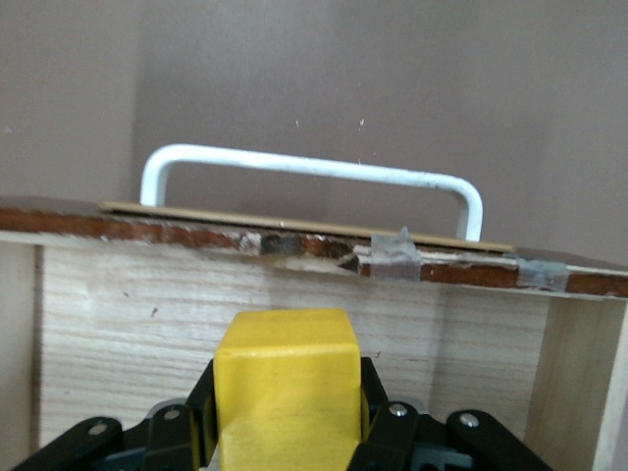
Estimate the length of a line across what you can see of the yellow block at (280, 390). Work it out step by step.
Physical size ≈ 4.9 cm
Endpoints: (215, 392), (361, 388)
Size in pixels = √((361 − 215)² + (392 − 388)²) = 146 px
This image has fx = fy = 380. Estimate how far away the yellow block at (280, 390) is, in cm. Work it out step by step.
Depth = focal length × physical size / size in pixels = 380 × 4.9 / 146 = 12.8 cm
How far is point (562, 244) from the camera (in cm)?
34.5
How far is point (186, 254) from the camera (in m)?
0.214
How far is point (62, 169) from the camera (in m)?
0.314
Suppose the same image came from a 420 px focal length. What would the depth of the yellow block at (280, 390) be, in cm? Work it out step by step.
Depth = focal length × physical size / size in pixels = 420 × 4.9 / 146 = 14.1 cm
